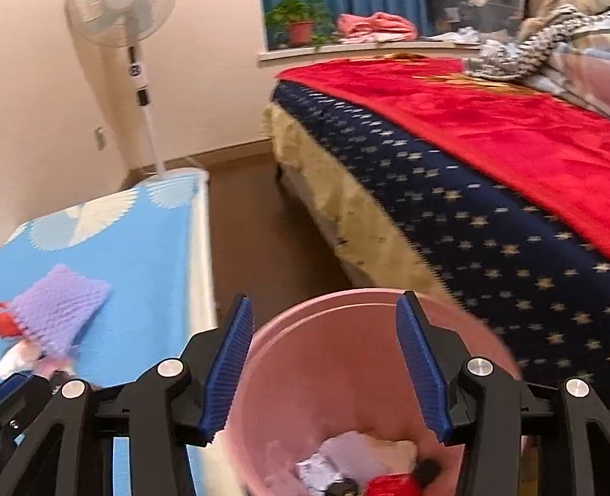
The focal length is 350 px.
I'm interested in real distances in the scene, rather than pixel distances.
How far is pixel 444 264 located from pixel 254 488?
10.41 inches

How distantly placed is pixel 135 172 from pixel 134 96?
370 mm

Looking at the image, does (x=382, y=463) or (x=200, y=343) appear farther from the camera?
(x=382, y=463)

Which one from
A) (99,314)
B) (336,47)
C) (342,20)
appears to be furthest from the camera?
(342,20)

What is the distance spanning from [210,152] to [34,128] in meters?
0.966

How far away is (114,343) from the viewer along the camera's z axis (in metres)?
0.315

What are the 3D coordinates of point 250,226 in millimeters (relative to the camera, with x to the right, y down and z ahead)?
(-185, -74, 1170)

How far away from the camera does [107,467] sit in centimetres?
6.0

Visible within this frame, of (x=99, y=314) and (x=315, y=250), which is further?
(x=315, y=250)

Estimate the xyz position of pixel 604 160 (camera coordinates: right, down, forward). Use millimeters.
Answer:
(290, -78, 233)

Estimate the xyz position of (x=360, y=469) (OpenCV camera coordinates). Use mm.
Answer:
(70, 299, 391)

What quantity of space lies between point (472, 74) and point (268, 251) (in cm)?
77.0

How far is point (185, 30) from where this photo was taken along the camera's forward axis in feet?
4.102

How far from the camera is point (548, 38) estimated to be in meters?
0.490

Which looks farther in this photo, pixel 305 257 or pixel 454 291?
pixel 305 257

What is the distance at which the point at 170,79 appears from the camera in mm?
1350

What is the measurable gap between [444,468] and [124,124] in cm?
169.5

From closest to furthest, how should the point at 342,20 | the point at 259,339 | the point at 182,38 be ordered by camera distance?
the point at 259,339
the point at 182,38
the point at 342,20

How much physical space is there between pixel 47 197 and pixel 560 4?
5.249 feet

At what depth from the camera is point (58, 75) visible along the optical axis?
2.685 feet

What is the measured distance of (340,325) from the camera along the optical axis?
359 mm

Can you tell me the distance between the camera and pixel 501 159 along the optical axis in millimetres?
271

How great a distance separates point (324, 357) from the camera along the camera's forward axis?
0.368 m
